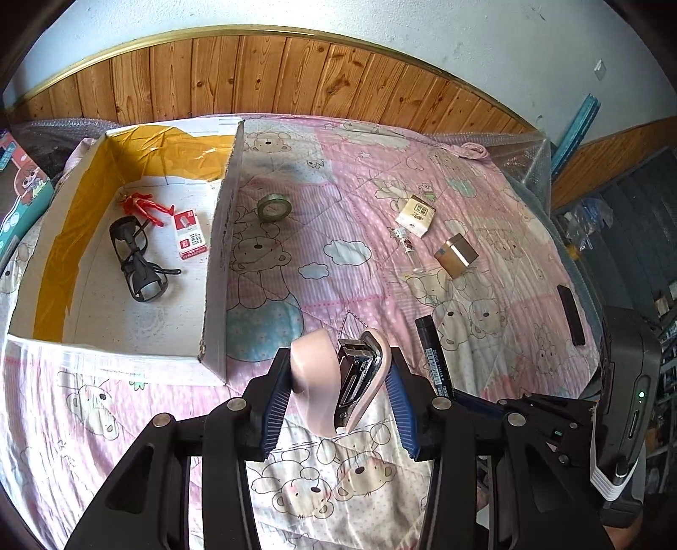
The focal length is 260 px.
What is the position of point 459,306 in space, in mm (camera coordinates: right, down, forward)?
(192, 32, 380)

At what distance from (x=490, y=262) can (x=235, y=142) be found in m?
0.487

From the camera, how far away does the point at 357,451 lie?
24.3 cm

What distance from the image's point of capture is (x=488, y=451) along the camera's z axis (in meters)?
0.061

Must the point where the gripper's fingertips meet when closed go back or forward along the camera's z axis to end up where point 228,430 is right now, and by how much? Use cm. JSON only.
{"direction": "back", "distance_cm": 6.6}

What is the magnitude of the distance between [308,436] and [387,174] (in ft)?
1.572

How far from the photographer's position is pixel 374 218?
41.4cm

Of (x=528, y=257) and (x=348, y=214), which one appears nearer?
(x=348, y=214)

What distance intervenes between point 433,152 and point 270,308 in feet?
2.066

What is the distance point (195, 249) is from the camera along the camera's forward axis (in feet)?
0.945

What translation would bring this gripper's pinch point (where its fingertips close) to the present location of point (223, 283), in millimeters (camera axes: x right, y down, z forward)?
(-114, -38, 110)

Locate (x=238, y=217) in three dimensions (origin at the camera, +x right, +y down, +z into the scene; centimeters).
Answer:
(-14.4, -10.0, 34.6)

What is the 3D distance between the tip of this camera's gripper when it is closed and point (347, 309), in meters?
0.193

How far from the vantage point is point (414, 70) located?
44.0 centimetres

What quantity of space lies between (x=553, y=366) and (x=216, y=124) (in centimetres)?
73.2

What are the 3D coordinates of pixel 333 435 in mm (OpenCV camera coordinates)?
(-3, 82, 126)

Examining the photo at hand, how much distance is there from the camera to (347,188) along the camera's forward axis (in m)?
0.437

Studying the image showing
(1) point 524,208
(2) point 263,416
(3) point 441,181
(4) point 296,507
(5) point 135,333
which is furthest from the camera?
(1) point 524,208

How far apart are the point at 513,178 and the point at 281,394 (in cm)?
106.1

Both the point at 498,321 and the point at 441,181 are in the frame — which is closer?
the point at 498,321

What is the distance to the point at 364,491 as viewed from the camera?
21.8 cm

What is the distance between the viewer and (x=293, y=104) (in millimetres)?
476

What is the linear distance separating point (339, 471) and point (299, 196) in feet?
1.240

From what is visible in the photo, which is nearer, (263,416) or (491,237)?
(263,416)

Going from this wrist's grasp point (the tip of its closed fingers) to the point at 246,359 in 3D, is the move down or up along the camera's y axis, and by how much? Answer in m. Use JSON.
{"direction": "down", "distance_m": 0.044}

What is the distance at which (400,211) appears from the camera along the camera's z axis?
446 millimetres

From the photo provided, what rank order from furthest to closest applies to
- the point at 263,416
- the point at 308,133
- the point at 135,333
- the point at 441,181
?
the point at 441,181, the point at 308,133, the point at 135,333, the point at 263,416
